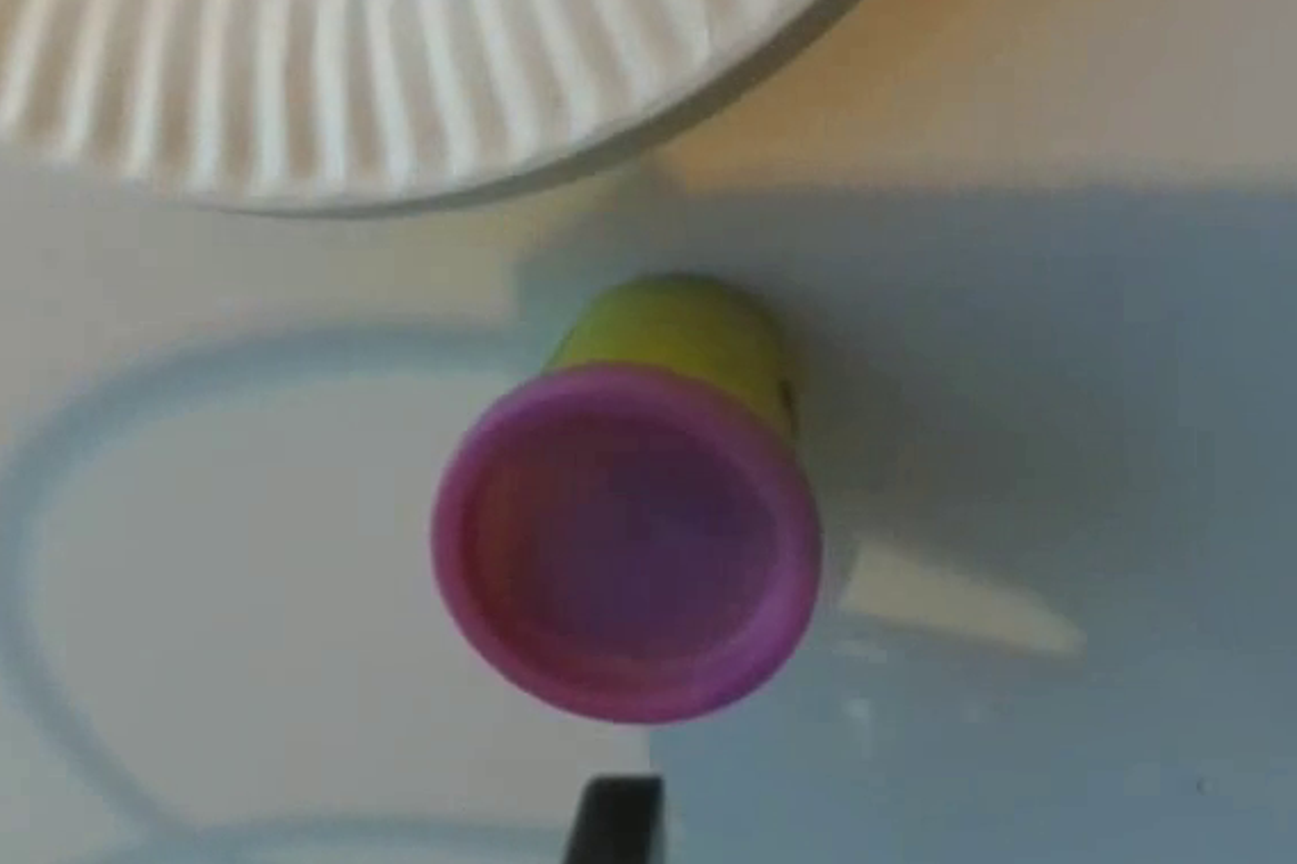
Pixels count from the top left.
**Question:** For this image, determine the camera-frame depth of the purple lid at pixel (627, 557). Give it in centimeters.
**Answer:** Roughly 22.1 centimeters.

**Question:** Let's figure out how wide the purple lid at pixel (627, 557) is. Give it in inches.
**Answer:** Just about 2.0 inches.

